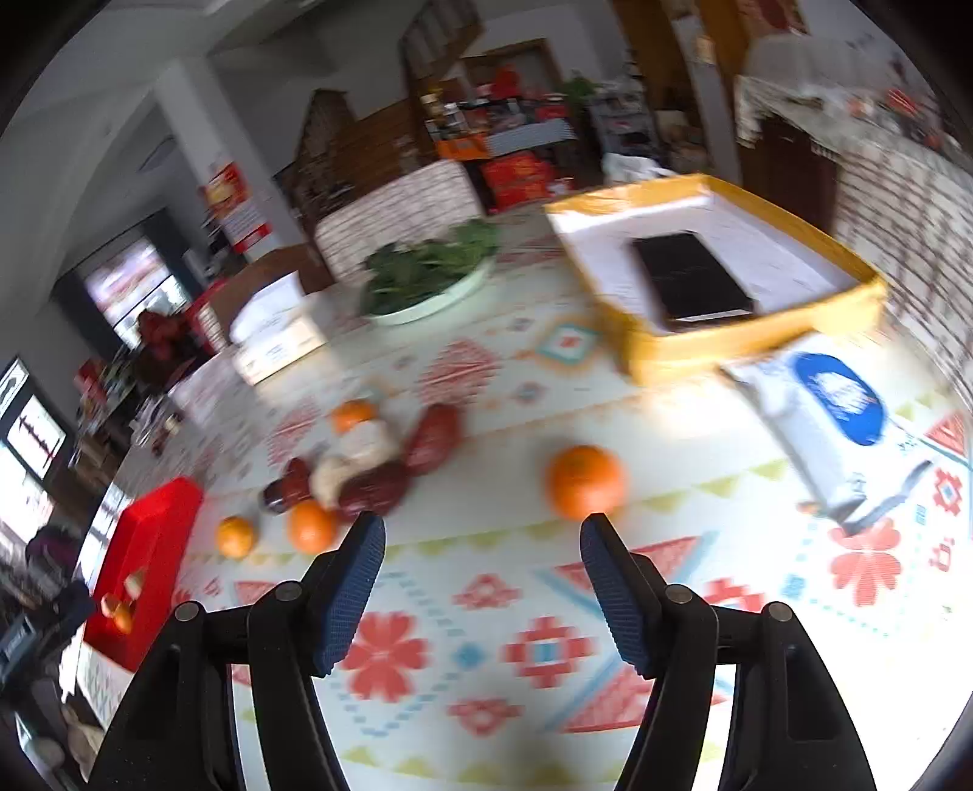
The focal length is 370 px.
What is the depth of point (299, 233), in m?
2.384
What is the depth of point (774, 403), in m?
0.151
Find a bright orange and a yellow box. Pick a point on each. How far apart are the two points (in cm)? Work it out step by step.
Bright orange: pixel (585, 476), depth ≈ 15.5 cm
Yellow box: pixel (646, 355), depth ≈ 18.7 cm
Difference in the image plane ≈ 7.4 cm
Depth difference = 18.7 − 15.5 = 3.2 cm
Straight-line distance = √(difference in the image plane² + depth difference²) = √(7.4² + 3.2²) = 8.1 cm
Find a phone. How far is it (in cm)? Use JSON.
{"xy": [694, 286], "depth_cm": 23.8}
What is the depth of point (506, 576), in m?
0.168
